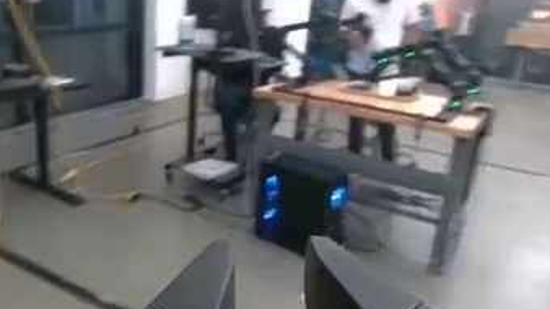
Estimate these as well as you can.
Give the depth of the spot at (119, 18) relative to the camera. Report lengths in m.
Roughly 5.06 m
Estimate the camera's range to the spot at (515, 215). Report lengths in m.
Roughly 3.93 m
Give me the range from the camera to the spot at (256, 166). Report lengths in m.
Roughly 3.24 m
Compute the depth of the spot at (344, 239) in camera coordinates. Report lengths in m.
Roughly 3.15 m
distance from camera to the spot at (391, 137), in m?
Roughly 3.28 m
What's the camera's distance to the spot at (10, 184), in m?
Roughly 3.55 m
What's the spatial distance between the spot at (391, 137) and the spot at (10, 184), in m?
Roughly 2.59 m
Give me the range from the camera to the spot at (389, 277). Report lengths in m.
Roughly 2.92 m
